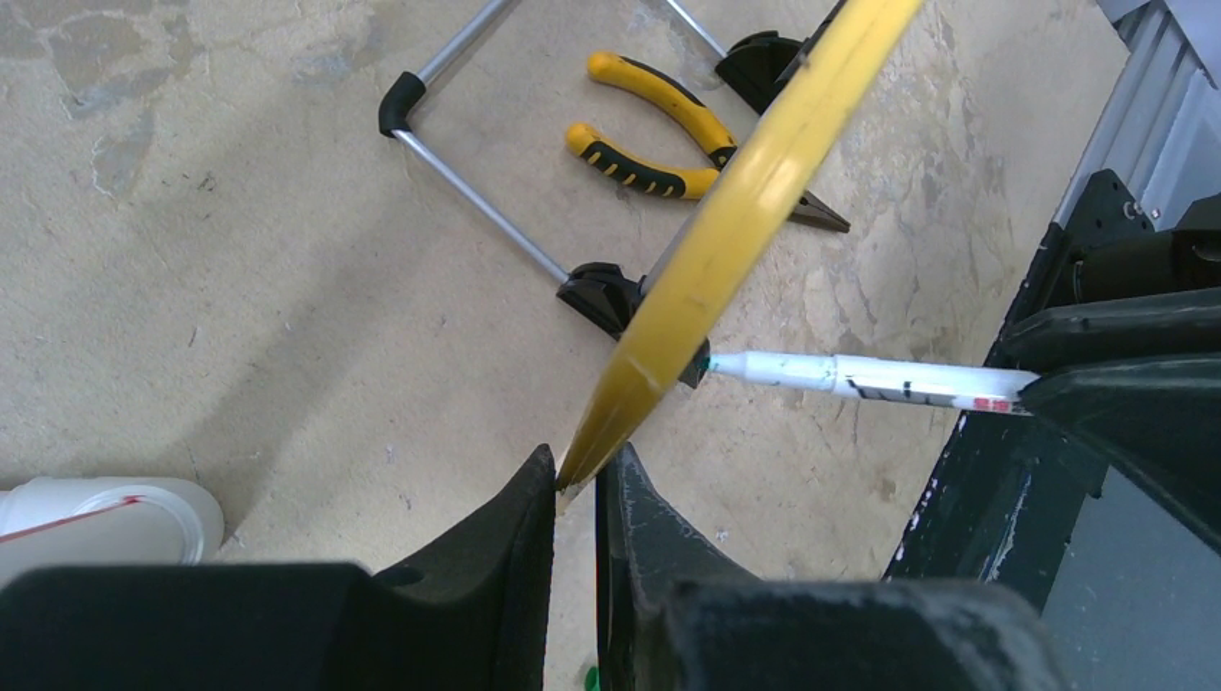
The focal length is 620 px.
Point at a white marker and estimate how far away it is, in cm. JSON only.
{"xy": [858, 377], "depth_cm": 14.2}
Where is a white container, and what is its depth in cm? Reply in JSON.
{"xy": [150, 539], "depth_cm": 14.6}
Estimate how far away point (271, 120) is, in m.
0.228
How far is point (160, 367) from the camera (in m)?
0.206
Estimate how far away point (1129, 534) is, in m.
0.407
